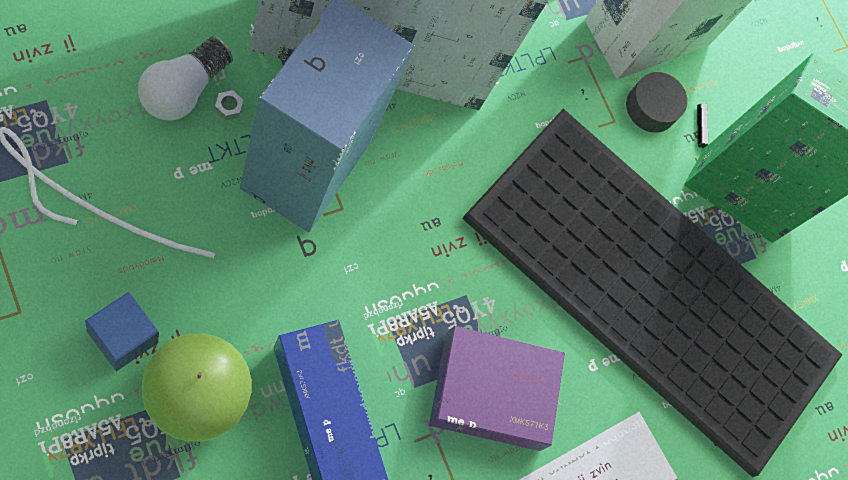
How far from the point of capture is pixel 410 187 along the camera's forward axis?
37.01 inches

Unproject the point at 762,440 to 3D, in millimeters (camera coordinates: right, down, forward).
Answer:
(260, 154, 920)

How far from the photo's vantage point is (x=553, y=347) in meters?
0.924

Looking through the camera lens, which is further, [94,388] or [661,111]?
[661,111]

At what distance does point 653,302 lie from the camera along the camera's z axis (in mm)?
936

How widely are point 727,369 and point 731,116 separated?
0.229m

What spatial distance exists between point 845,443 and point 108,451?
56.9 cm

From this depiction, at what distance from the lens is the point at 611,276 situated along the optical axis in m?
0.935

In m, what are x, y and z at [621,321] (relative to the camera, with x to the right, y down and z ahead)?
(0.153, 0.063, 0.925)

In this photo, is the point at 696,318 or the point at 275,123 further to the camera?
the point at 696,318

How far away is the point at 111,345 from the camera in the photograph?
81.5 cm

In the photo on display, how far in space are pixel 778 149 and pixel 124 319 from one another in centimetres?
49.0

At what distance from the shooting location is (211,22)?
947 millimetres

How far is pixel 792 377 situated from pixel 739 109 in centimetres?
23.9

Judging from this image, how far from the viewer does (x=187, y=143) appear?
91.1cm

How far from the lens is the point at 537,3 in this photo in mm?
813
